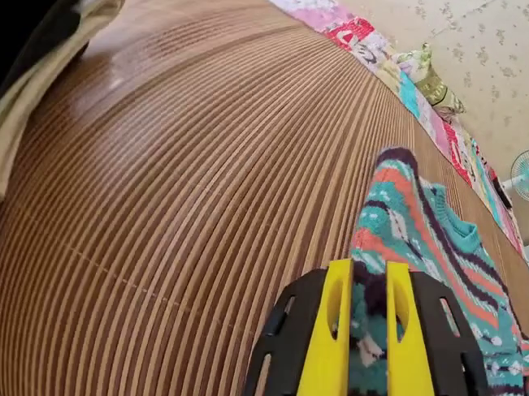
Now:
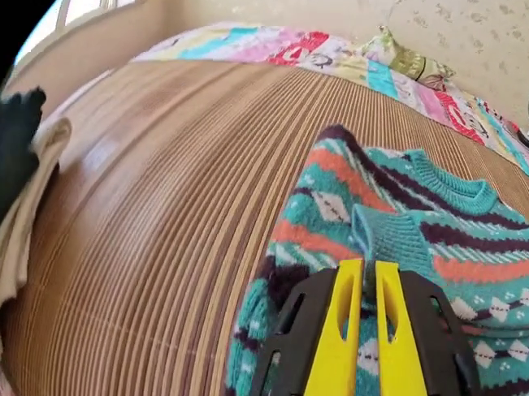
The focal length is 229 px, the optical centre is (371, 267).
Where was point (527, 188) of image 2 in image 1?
[494, 234]
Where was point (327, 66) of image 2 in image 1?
[372, 64]
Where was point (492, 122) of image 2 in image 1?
[478, 166]
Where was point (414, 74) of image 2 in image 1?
[433, 100]
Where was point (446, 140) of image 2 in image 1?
[448, 175]
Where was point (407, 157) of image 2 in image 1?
[434, 190]
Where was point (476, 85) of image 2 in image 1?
[476, 127]
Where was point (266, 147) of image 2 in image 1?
[332, 133]
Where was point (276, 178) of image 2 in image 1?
[341, 171]
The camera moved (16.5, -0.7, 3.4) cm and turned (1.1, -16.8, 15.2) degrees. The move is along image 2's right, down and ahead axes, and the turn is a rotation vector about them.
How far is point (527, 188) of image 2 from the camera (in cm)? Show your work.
Same point in image 1: (494, 234)
Lens distortion: too large to triangulate
Estimated depth ~ 77.8 cm
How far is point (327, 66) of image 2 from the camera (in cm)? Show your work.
Same point in image 1: (372, 64)
Lens distortion: too large to triangulate
Estimated depth ~ 67.2 cm
